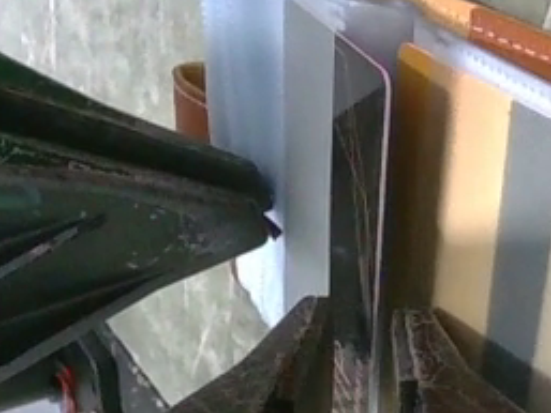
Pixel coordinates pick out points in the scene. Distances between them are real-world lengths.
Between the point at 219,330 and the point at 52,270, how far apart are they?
0.312 ft

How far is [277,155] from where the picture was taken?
189 mm

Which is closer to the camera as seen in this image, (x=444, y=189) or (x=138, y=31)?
(x=444, y=189)

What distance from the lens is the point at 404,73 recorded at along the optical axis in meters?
0.139

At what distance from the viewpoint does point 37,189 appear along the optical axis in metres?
0.181

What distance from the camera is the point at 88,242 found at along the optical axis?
0.191m

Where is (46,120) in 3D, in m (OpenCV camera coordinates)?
(-0.049, -0.019, 0.193)

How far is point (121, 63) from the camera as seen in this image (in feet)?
1.052

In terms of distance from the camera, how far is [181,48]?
262mm

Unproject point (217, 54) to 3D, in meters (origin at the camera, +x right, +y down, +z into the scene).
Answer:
(-0.013, -0.035, 0.201)

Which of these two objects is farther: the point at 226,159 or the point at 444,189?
the point at 226,159

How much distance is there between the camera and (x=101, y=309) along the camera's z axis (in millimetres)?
198

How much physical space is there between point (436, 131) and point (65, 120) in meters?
0.094

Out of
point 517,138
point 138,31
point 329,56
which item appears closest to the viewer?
point 517,138

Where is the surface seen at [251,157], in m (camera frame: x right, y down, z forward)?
(-0.005, -0.012, 0.201)

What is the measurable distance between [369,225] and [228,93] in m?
0.065

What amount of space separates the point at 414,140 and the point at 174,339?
21.0 cm

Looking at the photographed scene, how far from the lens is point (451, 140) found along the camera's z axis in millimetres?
128

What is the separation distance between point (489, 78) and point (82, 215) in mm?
101

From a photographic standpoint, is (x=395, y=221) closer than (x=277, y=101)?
Yes

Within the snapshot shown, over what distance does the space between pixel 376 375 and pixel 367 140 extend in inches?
1.91

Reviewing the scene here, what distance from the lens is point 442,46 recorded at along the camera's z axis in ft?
0.424

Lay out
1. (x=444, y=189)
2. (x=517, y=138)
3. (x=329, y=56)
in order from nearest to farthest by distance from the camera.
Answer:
(x=517, y=138) → (x=444, y=189) → (x=329, y=56)
